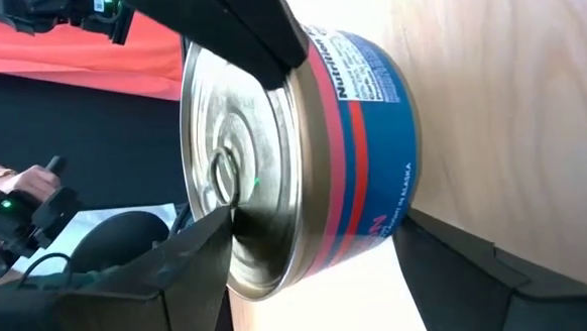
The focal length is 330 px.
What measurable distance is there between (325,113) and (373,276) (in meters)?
0.09

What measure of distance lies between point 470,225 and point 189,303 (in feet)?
0.28

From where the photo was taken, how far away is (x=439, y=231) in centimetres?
8.4

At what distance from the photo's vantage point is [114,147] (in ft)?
5.67

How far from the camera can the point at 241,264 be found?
4.06 inches

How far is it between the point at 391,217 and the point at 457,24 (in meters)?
0.07

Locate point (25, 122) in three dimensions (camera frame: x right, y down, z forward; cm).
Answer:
(-131.9, -21.1, 155.9)

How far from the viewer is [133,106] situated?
194.4 centimetres

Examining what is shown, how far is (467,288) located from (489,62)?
0.218 ft

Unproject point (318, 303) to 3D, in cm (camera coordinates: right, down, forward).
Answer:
(1.2, 6.9, 16.4)

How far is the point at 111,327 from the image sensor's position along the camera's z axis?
0.139 ft

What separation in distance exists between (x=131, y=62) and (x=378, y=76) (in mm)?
2218

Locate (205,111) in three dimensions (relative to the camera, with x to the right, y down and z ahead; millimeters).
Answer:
(-32, -20, 118)

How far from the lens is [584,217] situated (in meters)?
0.08

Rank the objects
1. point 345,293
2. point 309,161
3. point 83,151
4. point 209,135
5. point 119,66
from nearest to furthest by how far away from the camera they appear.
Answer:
point 309,161 < point 209,135 < point 345,293 < point 83,151 < point 119,66

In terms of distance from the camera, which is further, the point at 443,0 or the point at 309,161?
the point at 443,0

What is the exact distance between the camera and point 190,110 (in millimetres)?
129

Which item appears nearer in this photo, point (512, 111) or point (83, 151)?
point (512, 111)

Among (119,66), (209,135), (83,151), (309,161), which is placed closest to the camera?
(309,161)

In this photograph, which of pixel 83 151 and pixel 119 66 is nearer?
pixel 83 151

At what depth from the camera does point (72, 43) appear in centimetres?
182.4

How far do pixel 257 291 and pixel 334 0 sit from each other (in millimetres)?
131

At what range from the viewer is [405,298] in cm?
12.3
